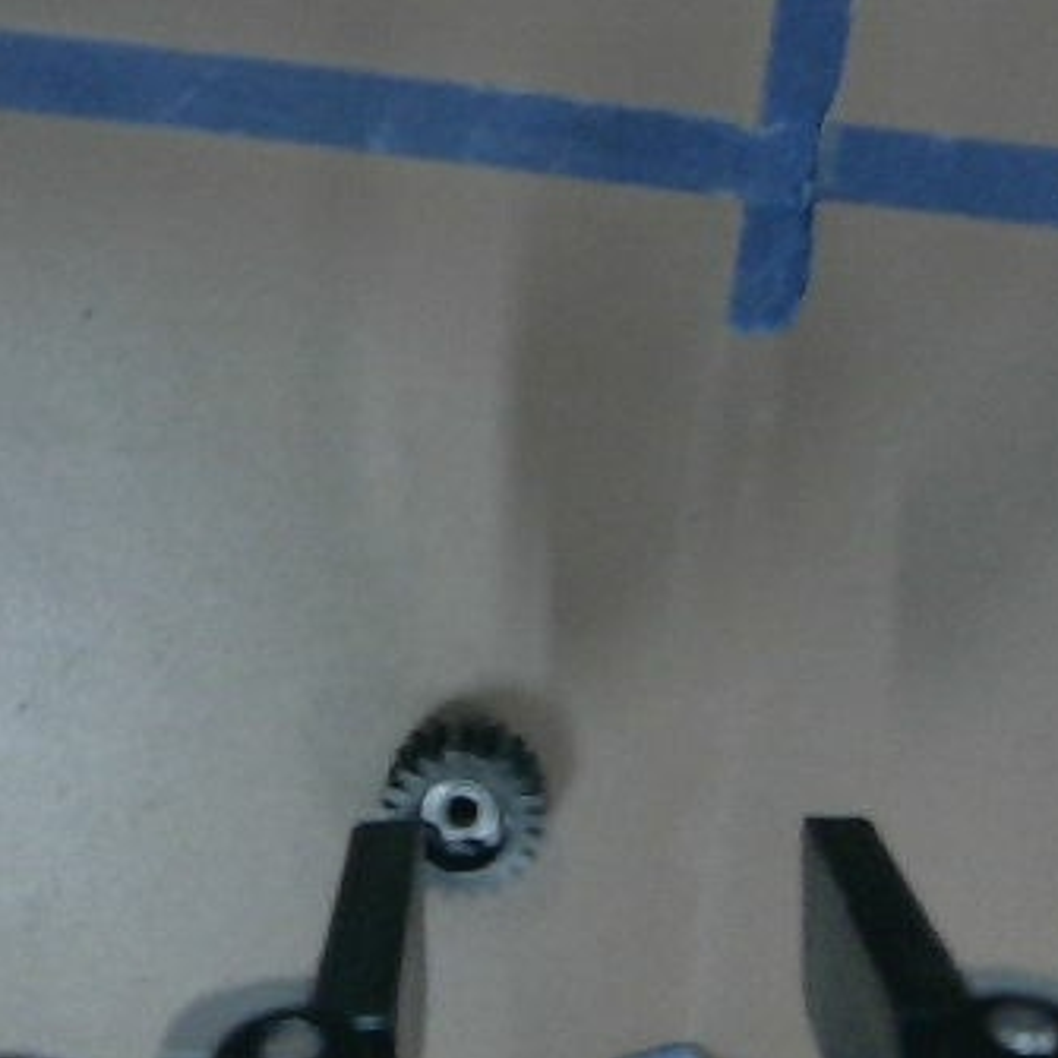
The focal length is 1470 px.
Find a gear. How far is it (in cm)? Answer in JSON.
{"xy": [465, 778], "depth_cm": 19.6}
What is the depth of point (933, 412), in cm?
19.3
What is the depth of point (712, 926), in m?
0.204
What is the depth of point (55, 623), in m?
0.198
